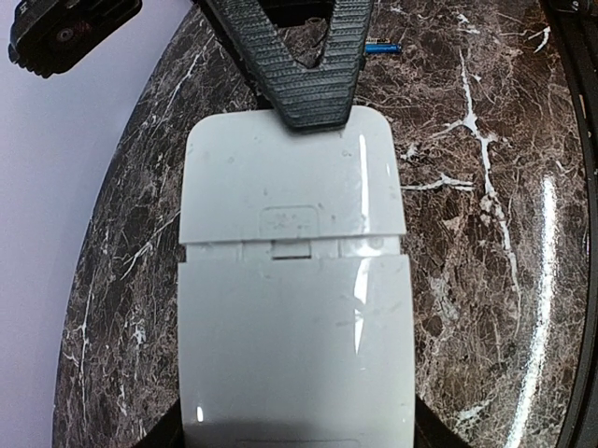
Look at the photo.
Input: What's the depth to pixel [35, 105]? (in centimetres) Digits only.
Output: 41.8
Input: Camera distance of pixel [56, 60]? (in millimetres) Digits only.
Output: 96
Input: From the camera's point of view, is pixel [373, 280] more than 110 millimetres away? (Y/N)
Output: N
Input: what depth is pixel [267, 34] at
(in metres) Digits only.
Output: 0.069
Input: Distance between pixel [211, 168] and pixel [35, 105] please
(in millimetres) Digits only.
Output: 591
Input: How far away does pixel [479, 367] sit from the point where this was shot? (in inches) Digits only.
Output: 7.8
